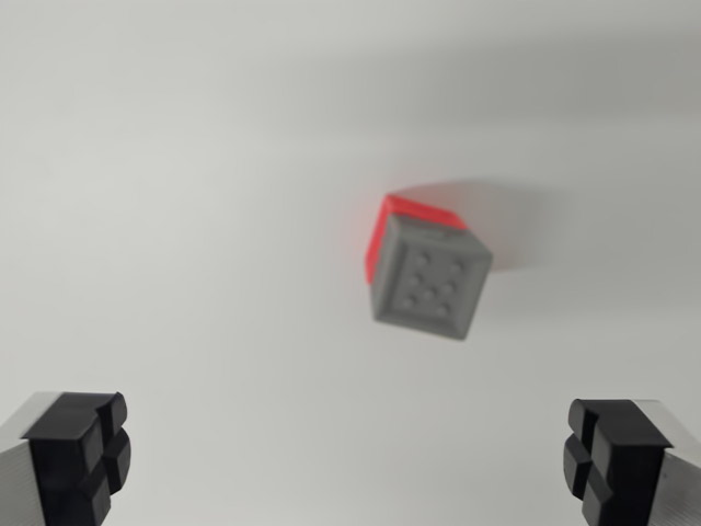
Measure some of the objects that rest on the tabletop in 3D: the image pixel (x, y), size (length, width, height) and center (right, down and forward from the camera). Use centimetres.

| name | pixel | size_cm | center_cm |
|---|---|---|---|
| red and gray block | [426, 271] | [6.1, 6.0, 10.4] | [4.4, -0.4, 36.0] |

